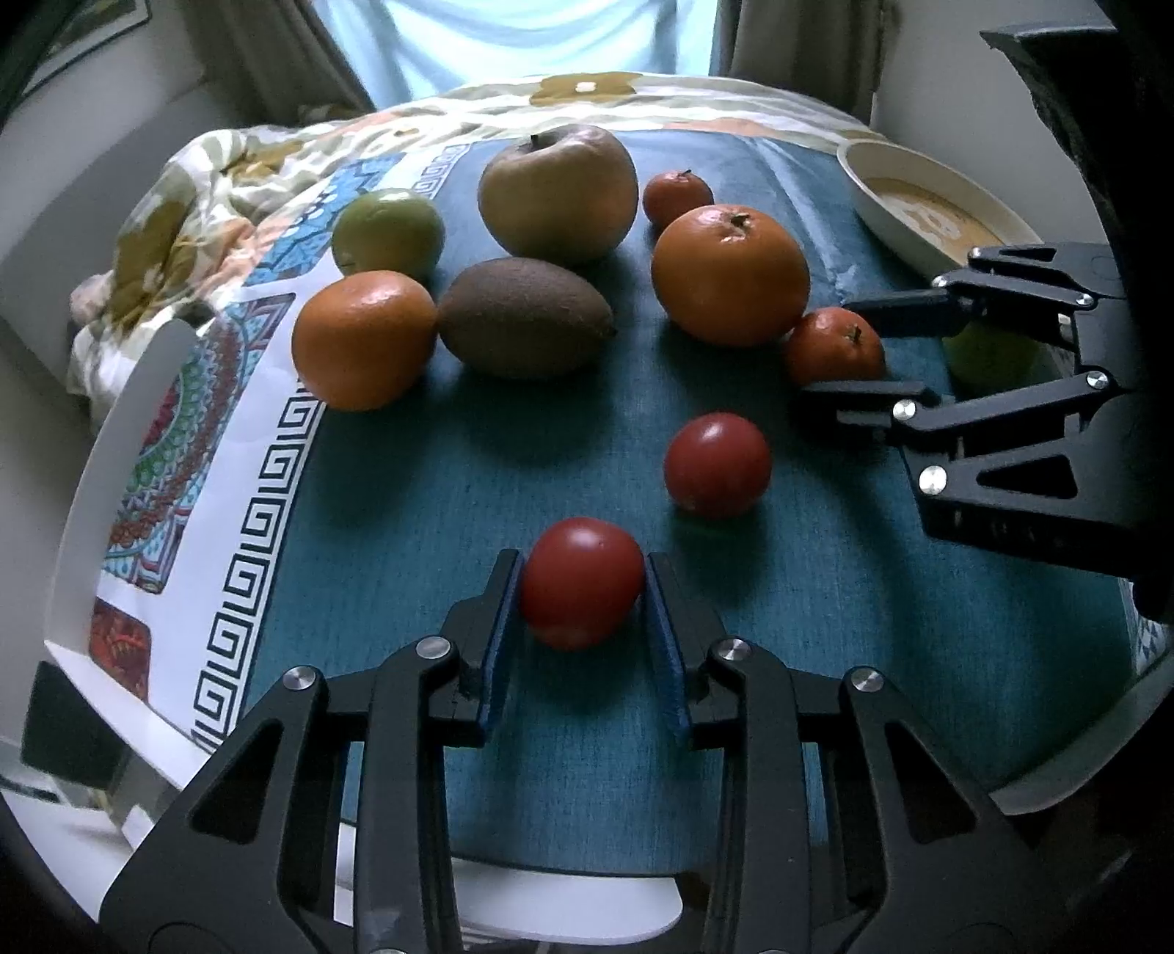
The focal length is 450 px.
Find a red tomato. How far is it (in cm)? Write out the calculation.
Pixel: (585, 568)
Opposite edges: (528, 558), (629, 609)
Span in pixels = sqrt((629 - 528)^2 + (609 - 558)^2) = 113 px
True span: about 2.8 cm
Distance = focal length * true span / span in pixels = 450 * 2.8 / 113 = 11.2 cm
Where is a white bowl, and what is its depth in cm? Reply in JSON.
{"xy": [931, 213], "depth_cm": 22.6}
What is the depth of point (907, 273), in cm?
19.3
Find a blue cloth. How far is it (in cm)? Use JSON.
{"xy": [797, 574], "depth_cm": 12.2}
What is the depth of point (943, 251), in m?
0.154
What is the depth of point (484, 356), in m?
0.149
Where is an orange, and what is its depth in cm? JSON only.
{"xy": [365, 336], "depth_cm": 13.3}
